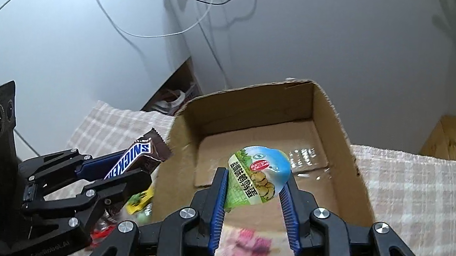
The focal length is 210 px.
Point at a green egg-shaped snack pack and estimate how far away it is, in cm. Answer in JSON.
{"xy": [258, 171], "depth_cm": 10.5}
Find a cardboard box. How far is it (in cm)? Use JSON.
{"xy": [290, 117], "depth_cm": 26.1}
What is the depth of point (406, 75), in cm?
46.4
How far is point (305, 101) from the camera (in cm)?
24.2
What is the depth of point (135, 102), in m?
0.560
